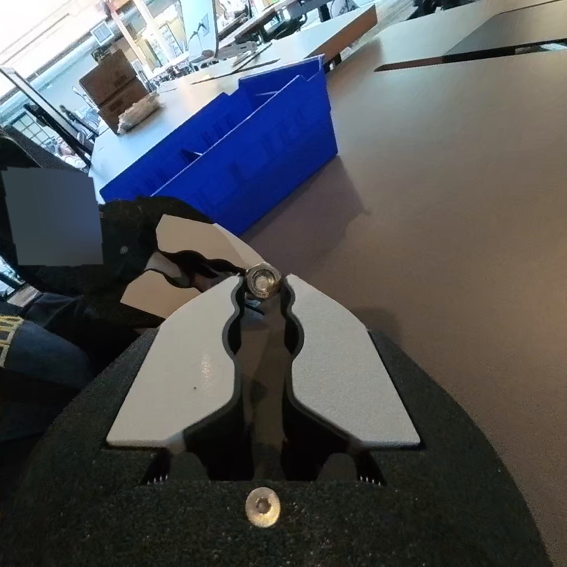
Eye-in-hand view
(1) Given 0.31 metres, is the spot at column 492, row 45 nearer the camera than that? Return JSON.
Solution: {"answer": false}
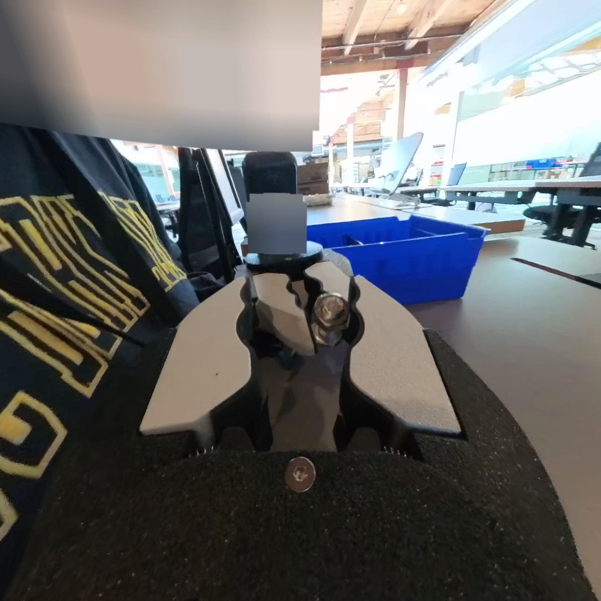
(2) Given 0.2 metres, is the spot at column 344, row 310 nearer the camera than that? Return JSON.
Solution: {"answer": true}
